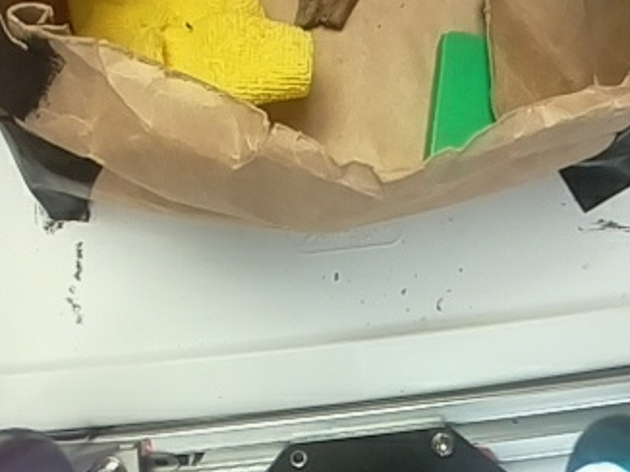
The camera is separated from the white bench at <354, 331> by 28 centimeters.
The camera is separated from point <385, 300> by 28 centimeters.
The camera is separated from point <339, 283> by 29 centimeters.
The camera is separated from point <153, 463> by 28 centimeters.
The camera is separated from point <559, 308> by 28 centimeters.
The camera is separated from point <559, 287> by 28 centimeters.
